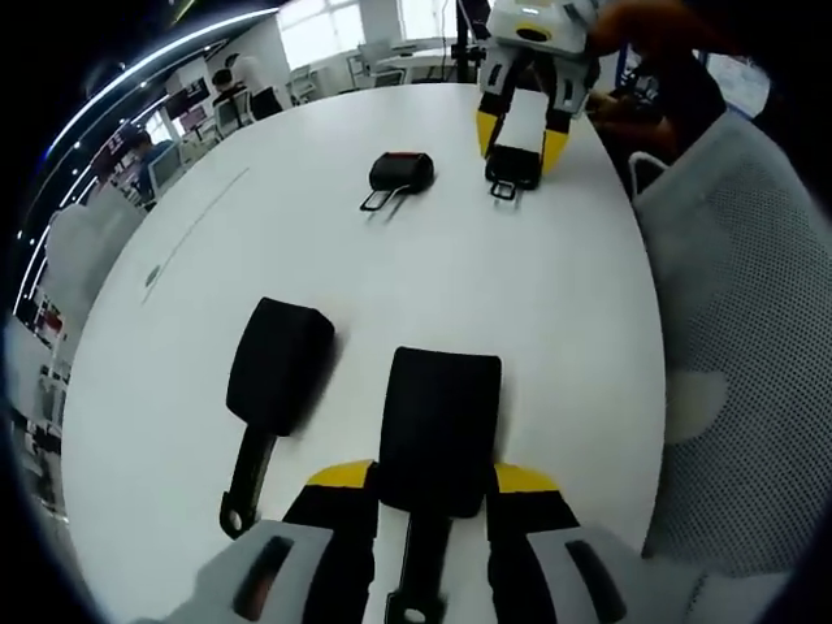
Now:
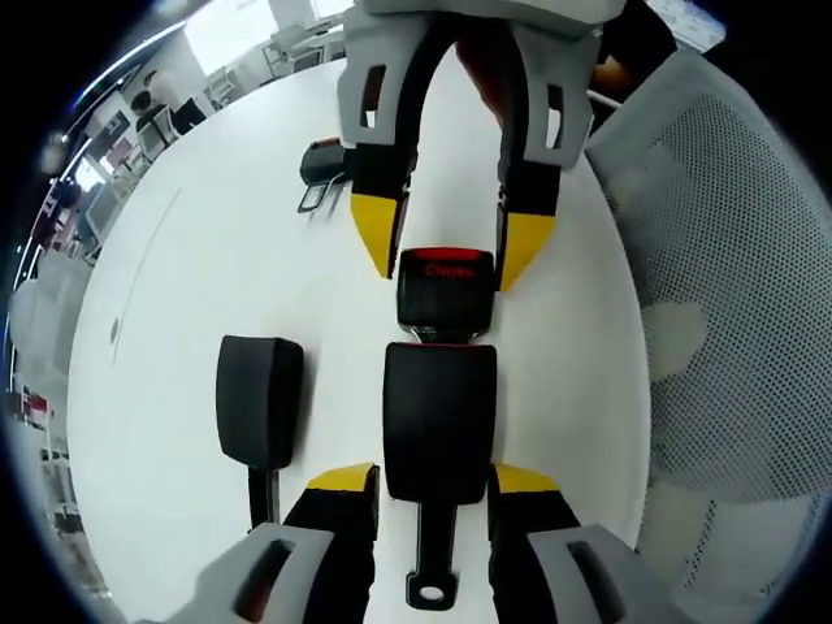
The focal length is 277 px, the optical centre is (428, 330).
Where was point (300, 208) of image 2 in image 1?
[363, 207]
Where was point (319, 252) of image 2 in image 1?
[370, 249]
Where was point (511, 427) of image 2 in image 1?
[520, 445]
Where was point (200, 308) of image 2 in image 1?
[244, 275]
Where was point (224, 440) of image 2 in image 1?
[231, 393]
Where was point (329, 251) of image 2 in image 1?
[380, 250]
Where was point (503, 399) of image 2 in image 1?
[517, 416]
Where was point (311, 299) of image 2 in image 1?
[353, 288]
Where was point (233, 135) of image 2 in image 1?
[307, 133]
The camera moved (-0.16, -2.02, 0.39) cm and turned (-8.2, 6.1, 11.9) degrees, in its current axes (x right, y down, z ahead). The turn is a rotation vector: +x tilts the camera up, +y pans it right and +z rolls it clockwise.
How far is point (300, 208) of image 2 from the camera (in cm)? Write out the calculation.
Same point in image 1: (363, 207)
Lens distortion: too large to triangulate
Estimated depth ≈ 17.6 cm
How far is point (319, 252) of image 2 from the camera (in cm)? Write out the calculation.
Same point in image 1: (370, 249)
Lens distortion: too large to triangulate
Estimated depth ≈ 17.4 cm
